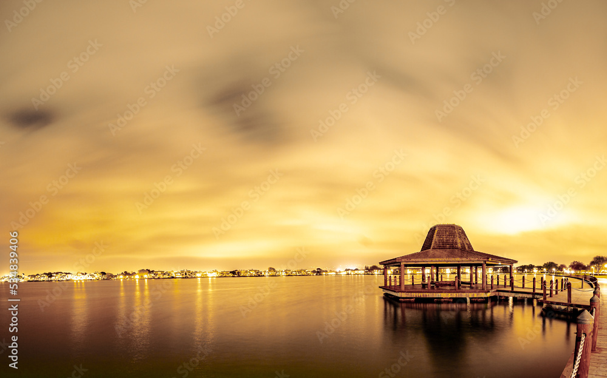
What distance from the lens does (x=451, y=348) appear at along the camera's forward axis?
2069 cm

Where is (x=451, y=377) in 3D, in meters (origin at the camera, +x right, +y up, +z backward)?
(6.03, -7.67, -15.88)

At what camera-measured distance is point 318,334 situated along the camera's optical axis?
87.4 ft

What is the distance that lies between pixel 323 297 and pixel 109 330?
36.8m

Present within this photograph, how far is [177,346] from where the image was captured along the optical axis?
927 inches

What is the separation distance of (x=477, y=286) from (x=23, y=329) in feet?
145

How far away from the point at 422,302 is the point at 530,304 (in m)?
9.84

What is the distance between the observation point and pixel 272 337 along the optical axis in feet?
85.2

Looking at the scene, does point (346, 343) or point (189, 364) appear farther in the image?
point (346, 343)

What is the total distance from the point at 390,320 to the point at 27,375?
23.0 metres

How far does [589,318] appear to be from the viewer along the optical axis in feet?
28.5

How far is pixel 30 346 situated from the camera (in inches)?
966

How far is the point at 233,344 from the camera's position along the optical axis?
24.0m

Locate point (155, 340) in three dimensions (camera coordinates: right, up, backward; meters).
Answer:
(-9.67, -9.92, -25.56)

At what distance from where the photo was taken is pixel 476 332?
24188 millimetres

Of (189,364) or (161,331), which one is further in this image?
(161,331)

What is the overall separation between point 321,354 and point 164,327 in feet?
53.5

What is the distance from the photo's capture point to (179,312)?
42219 millimetres

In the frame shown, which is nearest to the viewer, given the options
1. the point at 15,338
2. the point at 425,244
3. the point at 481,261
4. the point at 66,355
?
the point at 66,355

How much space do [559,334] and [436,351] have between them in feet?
26.4

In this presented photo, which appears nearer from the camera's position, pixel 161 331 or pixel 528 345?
pixel 528 345

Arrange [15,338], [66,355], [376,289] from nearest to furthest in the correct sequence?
[66,355] → [15,338] → [376,289]

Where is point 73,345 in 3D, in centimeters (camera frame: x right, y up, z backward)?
(-1458, -991, -2473)
